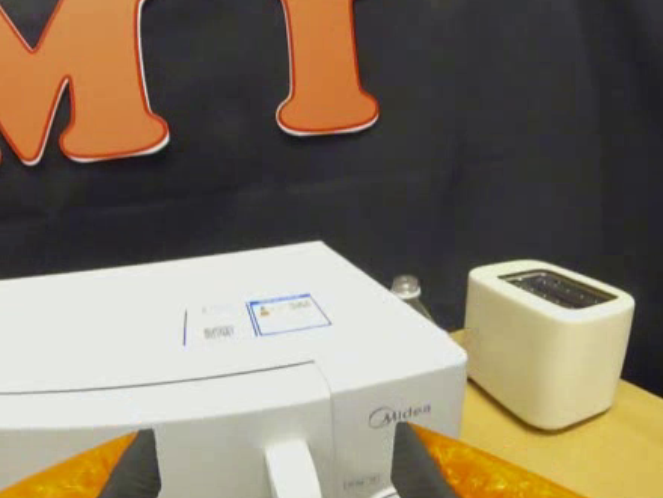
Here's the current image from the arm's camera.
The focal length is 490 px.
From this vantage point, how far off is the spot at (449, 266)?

77.8 cm

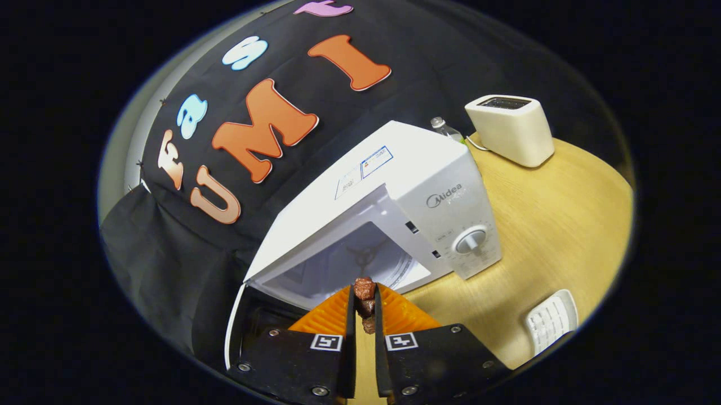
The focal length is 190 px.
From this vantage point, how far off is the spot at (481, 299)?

18.5 cm

